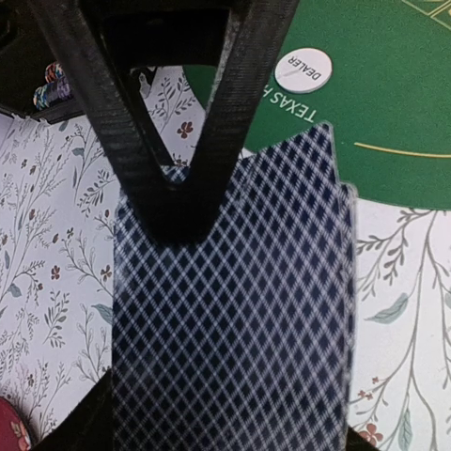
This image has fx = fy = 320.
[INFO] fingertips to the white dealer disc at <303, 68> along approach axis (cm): 20
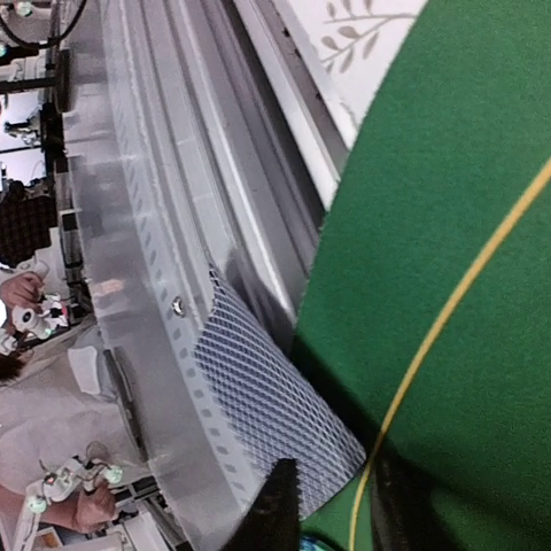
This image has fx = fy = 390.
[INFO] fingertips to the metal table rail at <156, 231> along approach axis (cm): 12
